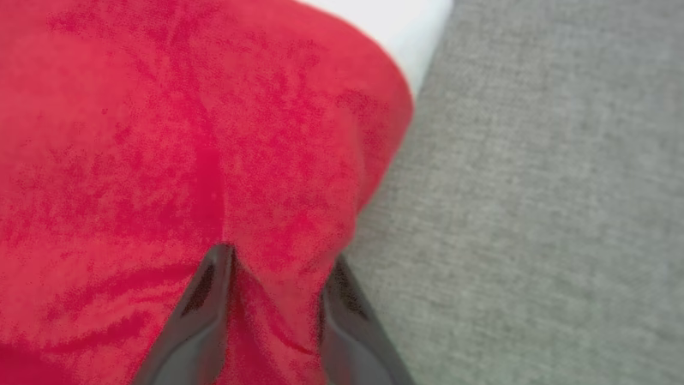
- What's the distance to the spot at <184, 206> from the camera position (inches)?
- 3.8 inches.
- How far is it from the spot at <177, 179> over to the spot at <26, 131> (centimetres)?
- 4.7 centimetres.
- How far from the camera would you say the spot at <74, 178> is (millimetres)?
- 98 millimetres.
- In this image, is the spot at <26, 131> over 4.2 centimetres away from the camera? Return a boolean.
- True
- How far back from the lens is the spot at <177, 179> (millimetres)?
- 98 millimetres.
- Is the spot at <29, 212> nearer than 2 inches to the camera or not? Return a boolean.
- False
